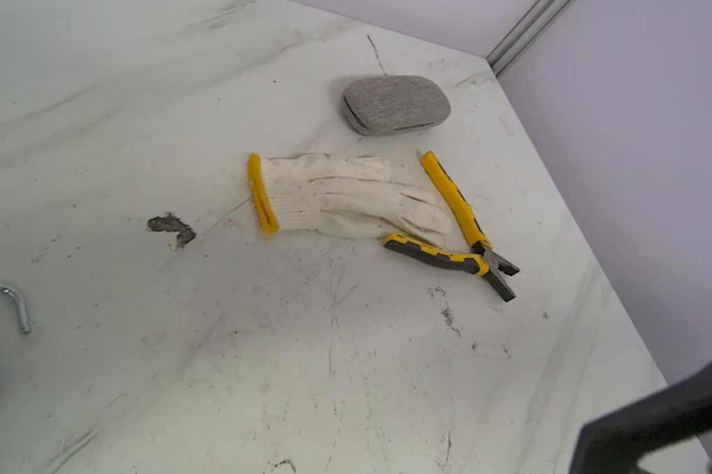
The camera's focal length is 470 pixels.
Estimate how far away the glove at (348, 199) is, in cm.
44.6
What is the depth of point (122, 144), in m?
0.336
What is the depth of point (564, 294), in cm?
57.7
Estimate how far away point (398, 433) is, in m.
0.351
